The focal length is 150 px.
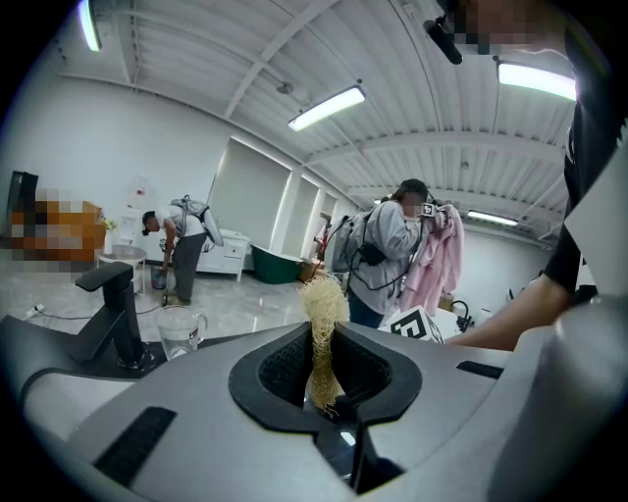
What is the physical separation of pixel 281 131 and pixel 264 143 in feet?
1.574

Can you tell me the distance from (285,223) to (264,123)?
6.867ft

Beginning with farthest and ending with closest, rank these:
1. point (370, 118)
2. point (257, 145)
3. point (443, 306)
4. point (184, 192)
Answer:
point (443, 306), point (257, 145), point (184, 192), point (370, 118)

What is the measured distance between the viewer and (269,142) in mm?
2464

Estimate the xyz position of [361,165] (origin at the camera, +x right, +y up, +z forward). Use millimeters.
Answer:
(931, 1843, 2940)

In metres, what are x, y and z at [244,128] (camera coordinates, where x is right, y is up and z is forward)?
(-1.321, 2.155, 2.066)

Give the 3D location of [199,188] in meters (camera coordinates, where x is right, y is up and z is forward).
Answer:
(-2.022, 1.032, 2.030)

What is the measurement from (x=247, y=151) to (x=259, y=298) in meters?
2.758

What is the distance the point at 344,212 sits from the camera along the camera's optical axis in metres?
4.557

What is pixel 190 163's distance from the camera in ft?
5.869

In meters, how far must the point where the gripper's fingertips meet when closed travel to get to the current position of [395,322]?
0.151

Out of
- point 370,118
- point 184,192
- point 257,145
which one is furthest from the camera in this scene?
point 257,145

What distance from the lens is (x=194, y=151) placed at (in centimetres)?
176.7

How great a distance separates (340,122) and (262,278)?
3004 mm

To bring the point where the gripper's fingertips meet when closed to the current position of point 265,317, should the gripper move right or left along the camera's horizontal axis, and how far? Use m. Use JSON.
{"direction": "left", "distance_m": 0.645}

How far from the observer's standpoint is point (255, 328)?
4.450 feet

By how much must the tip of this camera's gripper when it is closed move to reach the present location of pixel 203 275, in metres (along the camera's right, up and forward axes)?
(-1.889, -0.368, 1.953)

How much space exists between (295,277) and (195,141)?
324.2 cm

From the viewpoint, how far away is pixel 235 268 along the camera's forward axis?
2272 mm

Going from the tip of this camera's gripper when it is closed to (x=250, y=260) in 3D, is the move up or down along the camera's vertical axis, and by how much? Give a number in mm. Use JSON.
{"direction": "down", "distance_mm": 167}

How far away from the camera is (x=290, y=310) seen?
6.497ft

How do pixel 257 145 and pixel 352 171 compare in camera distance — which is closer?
pixel 257 145

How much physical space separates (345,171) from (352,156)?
694 mm

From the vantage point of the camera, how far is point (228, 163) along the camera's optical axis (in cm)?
229.4

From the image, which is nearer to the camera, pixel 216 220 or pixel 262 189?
pixel 216 220

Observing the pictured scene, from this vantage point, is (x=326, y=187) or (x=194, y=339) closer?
(x=194, y=339)

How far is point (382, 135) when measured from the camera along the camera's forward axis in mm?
1897
